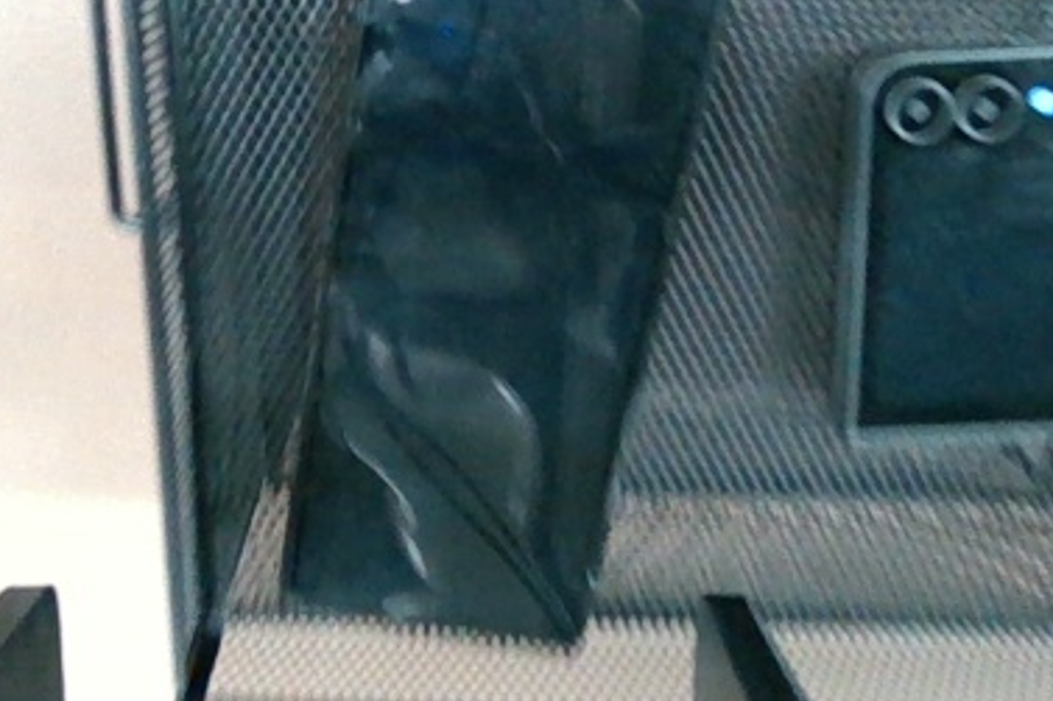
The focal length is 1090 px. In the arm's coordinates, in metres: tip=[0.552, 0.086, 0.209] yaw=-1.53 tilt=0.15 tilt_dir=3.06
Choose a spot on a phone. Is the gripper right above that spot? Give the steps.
Phone: pixel (1032, 182)
Spot straight below the gripper: (412, 412)
Error right in the picture ≈ 0.124 m
Error up in the picture ≈ 0.052 m
Picture right, in the arm's axes = (cos(yaw), sin(yaw)) = (cos(-1.53), sin(-1.53)) = (0.041, -0.999)
Picture up, in the arm's axes = (-sin(yaw), cos(yaw)) = (0.999, 0.041)
Move = error right × picture right + error up × picture up = 0.124 × (0.041, -0.999) + 0.052 × (0.999, 0.041) = (0.057, -0.122) m
Goal = tip + move = (0.552, 0.086) + (0.057, -0.122) = (0.609, -0.036) m
Distance to move = √(0.057² + (-0.122)²) = 0.135 m
Lined up (within 0.02 m)? 0.135 ≥ 0.02, so no
